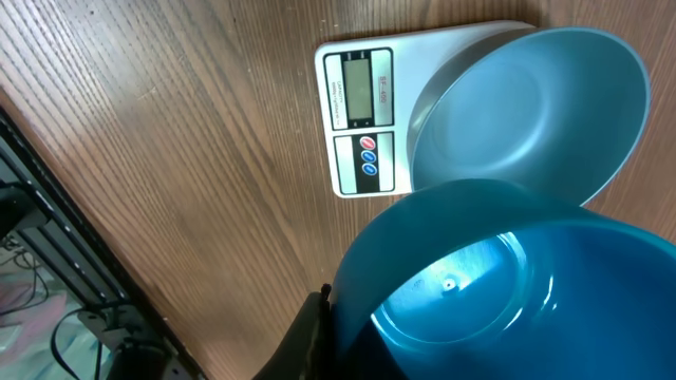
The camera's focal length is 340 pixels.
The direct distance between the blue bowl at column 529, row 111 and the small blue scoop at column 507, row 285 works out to 22.8 cm.
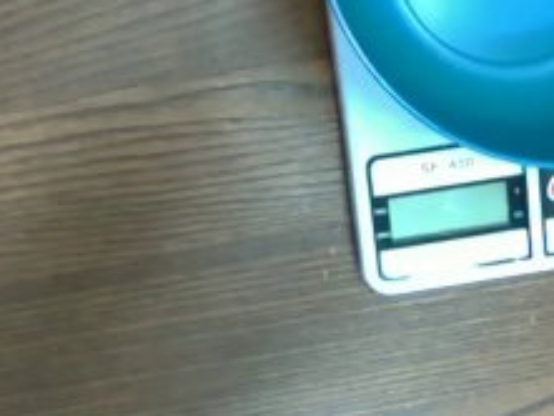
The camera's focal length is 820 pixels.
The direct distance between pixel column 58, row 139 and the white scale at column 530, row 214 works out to 20.6 cm.
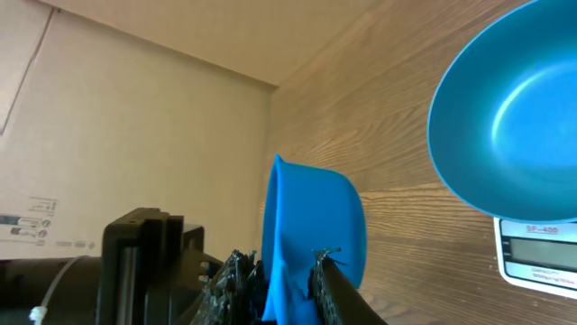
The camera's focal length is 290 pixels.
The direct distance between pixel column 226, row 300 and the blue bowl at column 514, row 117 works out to 31.9 cm.
